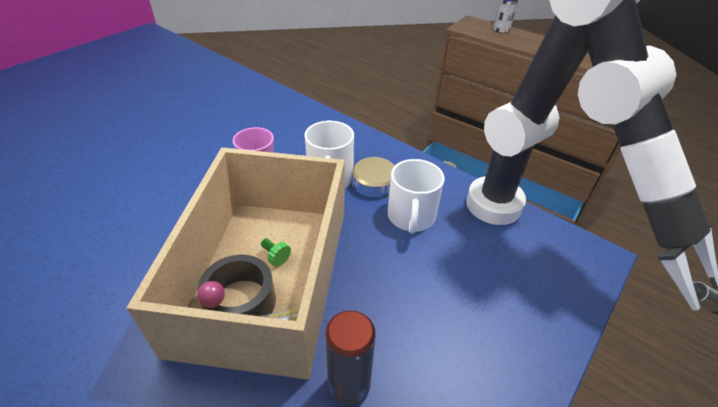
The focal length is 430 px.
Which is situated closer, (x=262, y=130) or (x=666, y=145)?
(x=666, y=145)

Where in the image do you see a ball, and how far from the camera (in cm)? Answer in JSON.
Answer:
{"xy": [211, 294], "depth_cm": 54.0}

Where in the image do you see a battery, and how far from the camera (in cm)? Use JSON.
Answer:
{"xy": [706, 297], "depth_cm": 51.7}

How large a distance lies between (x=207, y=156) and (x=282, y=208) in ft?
0.749

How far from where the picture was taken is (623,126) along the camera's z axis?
1.720 feet

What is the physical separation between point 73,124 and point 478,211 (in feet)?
2.856

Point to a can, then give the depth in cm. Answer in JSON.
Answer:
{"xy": [372, 176], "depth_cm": 78.3}

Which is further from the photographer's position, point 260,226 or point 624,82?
point 260,226

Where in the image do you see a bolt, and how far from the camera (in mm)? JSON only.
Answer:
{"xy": [276, 252], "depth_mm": 646}

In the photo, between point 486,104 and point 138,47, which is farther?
point 486,104

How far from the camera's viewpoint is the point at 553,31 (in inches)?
21.11

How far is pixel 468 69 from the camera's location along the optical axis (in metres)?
1.694

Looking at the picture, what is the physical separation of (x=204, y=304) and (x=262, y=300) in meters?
0.073

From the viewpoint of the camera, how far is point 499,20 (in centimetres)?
162.5

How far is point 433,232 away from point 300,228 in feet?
0.747

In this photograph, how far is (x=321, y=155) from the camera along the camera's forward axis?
746 mm

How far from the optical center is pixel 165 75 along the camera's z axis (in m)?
1.102

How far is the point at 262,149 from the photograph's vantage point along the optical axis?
737 millimetres

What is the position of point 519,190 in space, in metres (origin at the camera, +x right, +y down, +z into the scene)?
(0.285, -0.023, 0.767)

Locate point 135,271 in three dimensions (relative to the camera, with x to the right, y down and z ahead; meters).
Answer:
(-0.343, 0.104, 0.660)

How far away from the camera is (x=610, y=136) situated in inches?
59.81
